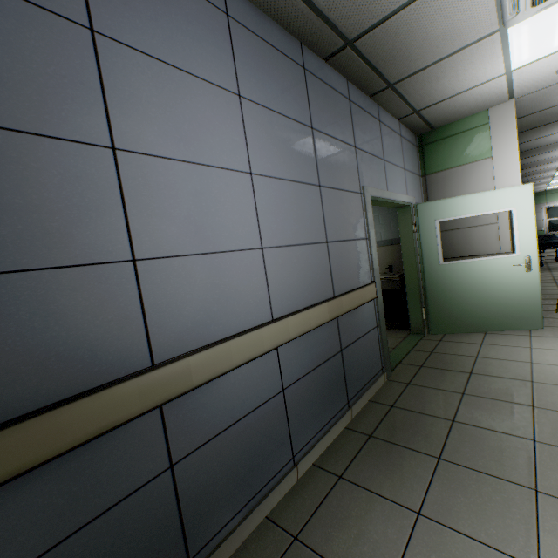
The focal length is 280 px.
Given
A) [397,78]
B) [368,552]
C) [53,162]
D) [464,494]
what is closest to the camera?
[53,162]

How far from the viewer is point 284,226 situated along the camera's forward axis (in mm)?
2029

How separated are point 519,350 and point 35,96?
15.7 ft

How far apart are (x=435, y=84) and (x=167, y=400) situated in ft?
13.7

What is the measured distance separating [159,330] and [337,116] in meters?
2.58

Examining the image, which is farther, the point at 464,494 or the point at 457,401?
the point at 457,401

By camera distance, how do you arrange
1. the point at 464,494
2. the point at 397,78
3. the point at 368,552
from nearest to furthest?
the point at 368,552
the point at 464,494
the point at 397,78

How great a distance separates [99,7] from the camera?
1.20 meters

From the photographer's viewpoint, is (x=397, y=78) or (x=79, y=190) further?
(x=397, y=78)

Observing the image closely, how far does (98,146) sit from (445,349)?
4283 mm

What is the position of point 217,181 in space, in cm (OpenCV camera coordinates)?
(-35, -56, 161)

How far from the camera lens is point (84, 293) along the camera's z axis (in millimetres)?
1096

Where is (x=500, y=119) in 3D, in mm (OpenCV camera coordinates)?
(3228, -2315, 4059)

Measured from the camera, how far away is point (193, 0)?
1561 millimetres

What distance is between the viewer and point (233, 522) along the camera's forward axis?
155cm

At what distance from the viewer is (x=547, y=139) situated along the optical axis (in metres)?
6.17

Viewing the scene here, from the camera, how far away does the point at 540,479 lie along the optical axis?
168 centimetres

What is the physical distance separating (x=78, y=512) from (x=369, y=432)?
2021 mm

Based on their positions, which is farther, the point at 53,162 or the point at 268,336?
the point at 268,336

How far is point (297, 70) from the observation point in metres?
2.27

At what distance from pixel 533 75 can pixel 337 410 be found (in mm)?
4525

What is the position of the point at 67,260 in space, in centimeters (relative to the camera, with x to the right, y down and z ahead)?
(-81, -7, 106)

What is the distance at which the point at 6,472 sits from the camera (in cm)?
87
